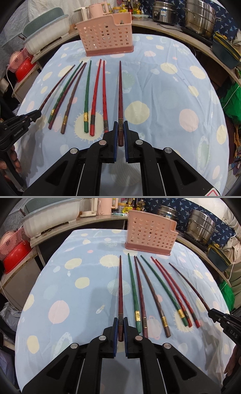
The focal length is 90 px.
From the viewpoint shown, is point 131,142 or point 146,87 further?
point 146,87

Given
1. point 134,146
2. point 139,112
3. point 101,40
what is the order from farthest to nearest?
1. point 101,40
2. point 139,112
3. point 134,146

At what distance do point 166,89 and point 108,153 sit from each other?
0.18m

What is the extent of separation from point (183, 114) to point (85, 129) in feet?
0.61

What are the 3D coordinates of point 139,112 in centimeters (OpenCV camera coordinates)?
(3.4, 2.1, 16.7)

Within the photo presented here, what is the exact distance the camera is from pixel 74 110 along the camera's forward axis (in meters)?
0.18

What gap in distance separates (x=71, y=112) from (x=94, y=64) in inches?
6.73

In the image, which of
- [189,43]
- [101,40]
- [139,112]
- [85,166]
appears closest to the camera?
[85,166]

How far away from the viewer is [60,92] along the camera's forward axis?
0.726 ft

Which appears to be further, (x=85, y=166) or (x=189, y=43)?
(x=189, y=43)

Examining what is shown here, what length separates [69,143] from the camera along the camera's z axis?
14.4 centimetres

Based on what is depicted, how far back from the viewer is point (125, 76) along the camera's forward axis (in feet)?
0.73

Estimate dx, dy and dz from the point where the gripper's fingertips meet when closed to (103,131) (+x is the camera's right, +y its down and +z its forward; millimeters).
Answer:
(-31, 17, 26)

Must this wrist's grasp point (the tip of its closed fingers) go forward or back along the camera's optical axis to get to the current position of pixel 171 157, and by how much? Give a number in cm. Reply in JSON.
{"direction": "back", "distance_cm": 7.4}

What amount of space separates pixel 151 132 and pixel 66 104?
0.19 m

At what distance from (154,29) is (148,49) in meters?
0.37

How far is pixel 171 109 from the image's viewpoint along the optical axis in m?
0.16

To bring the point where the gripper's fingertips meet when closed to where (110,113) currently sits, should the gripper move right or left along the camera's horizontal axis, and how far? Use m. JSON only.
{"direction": "left", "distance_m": 0.020}

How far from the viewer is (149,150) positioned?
0.214 feet

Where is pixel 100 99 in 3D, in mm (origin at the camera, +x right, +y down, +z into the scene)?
(-43, -3, 194)

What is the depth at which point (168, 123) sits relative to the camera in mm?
148

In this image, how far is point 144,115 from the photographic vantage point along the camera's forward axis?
0.16 meters

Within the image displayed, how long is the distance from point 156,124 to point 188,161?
9.3 centimetres

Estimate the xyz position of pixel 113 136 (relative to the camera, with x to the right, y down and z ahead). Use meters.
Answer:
(-0.008, 0.035, 0.089)

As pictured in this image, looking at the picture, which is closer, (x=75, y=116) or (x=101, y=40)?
(x=75, y=116)

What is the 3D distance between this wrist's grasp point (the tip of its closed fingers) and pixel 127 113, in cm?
4.5

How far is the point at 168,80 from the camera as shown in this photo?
0.20m
